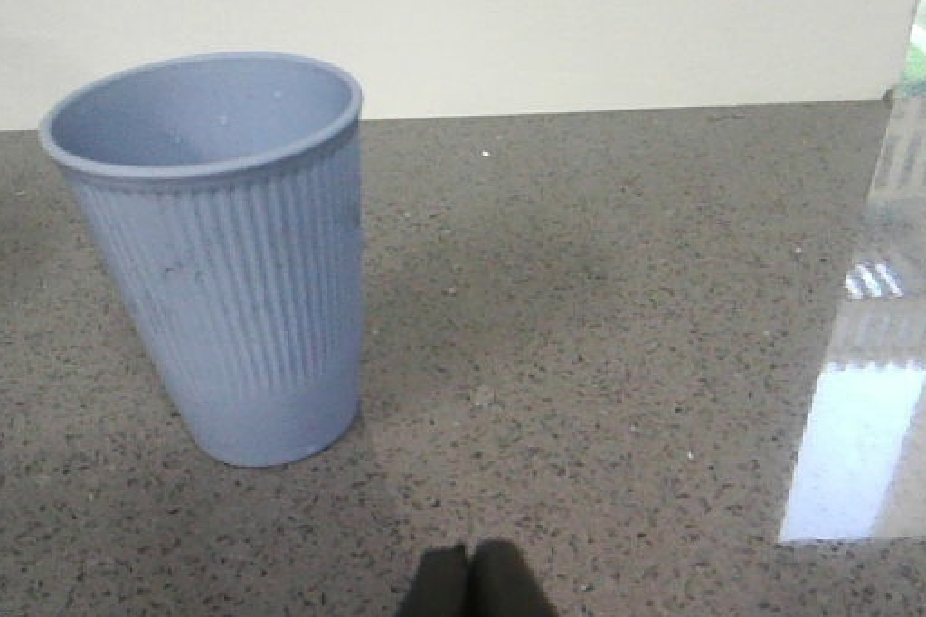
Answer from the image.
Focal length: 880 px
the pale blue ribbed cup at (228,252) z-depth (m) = 0.219
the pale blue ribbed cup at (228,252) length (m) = 0.120
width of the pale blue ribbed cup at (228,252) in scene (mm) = 71
